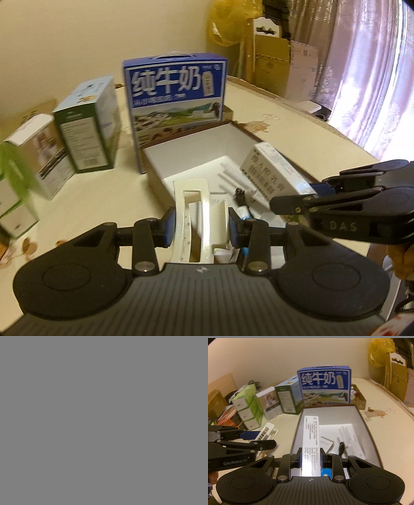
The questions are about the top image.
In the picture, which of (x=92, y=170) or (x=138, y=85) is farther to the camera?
(x=92, y=170)

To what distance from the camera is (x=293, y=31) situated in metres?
1.341

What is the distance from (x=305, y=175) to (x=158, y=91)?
34.5 cm

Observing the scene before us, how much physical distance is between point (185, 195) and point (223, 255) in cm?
19.6

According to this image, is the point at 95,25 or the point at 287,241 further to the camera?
the point at 95,25

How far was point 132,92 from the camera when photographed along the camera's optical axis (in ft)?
1.170

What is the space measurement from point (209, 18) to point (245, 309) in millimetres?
1467

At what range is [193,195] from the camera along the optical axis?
0.509ft

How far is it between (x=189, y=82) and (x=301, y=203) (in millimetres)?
339

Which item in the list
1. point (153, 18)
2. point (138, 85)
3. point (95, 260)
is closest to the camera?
point (95, 260)

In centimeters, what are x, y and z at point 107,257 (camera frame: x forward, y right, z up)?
(6.1, -3.5, -3.5)

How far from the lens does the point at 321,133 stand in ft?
2.355

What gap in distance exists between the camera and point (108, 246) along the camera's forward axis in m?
0.072

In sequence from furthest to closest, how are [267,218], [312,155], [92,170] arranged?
[312,155] → [92,170] → [267,218]

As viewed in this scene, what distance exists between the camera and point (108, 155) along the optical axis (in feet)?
1.578

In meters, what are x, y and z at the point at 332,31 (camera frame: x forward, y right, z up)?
(1.018, 1.078, 1.091)

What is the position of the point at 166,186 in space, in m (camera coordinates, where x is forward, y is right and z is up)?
(0.304, -0.056, -0.035)

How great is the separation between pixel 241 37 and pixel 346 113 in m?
1.080

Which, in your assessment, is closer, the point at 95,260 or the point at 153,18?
the point at 95,260

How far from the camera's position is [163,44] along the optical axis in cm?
105.2

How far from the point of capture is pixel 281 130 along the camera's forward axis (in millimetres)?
707

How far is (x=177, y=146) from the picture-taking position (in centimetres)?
44.8

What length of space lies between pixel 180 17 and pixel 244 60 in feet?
1.719
